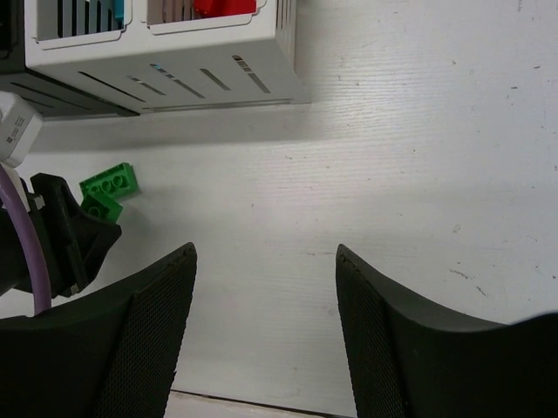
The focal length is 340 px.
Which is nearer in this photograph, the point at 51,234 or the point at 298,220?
the point at 51,234

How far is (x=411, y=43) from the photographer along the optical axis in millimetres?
299

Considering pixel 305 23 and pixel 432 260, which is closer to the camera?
pixel 432 260

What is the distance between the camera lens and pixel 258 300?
343 millimetres

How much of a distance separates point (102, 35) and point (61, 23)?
6.6 cm

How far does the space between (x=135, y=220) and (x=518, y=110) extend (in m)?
0.381

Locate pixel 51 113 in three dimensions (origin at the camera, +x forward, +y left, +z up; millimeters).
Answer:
(371, 250, 111)

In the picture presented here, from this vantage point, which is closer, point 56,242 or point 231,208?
point 56,242

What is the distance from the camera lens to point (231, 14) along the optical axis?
0.917 feet

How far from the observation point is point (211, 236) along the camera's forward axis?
35.4 cm

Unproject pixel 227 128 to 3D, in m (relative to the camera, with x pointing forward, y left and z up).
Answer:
(0.345, 0.053, 0.087)

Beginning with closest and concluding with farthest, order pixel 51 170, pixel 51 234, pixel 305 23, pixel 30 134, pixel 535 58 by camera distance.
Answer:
1. pixel 30 134
2. pixel 51 234
3. pixel 535 58
4. pixel 305 23
5. pixel 51 170

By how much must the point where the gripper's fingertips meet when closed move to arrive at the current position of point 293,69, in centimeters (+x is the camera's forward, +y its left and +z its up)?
(9.4, -1.6, 12.0)

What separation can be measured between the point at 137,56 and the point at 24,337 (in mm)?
222

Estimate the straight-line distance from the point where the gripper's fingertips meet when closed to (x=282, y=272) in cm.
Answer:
19.0

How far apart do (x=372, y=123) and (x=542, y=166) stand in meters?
0.142

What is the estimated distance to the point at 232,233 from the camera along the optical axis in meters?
0.347

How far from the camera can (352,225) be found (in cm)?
31.7

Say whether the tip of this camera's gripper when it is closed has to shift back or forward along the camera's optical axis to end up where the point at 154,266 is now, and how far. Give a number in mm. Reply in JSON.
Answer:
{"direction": "back", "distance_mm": 36}

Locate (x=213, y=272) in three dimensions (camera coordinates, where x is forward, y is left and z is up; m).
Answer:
(0.354, 0.069, -0.060)

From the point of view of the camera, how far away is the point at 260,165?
0.338 m

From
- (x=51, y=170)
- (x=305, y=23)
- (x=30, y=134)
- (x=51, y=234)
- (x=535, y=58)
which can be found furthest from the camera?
(x=51, y=170)

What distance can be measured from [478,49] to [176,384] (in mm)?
438

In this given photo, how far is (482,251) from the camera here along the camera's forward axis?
28.9cm

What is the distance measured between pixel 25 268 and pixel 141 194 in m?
0.150

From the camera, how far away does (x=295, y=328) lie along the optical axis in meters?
0.334

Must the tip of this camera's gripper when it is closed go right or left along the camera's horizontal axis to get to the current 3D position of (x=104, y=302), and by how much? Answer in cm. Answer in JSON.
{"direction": "left", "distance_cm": 3.7}
